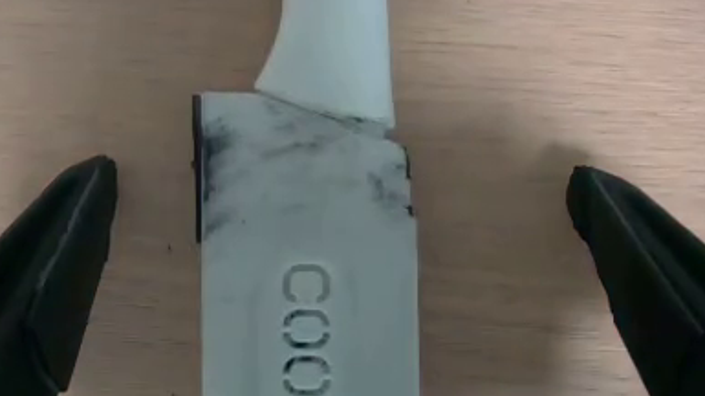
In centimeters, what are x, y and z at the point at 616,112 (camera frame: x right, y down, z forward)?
(6.4, -2.1, 15.0)

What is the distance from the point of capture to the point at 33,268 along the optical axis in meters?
0.088

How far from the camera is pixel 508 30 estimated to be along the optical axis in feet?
0.490

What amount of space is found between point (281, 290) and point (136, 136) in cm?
6.4

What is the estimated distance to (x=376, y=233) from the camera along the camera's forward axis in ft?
0.337

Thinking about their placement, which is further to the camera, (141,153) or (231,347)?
(141,153)

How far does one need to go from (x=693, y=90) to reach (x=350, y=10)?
0.093 meters

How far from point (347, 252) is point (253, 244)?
16mm

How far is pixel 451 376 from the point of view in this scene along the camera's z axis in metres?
0.141

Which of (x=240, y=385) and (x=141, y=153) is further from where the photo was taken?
(x=141, y=153)

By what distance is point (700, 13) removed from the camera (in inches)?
6.09

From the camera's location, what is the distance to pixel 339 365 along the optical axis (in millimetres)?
99

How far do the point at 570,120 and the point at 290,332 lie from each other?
0.091m

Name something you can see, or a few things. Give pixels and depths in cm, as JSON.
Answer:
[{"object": "white knife", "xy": [306, 290], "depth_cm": 9.9}]

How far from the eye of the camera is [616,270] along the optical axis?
11.1 cm

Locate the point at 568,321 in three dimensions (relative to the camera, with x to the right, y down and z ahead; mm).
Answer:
(50, 29, 145)

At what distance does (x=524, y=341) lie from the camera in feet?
0.470
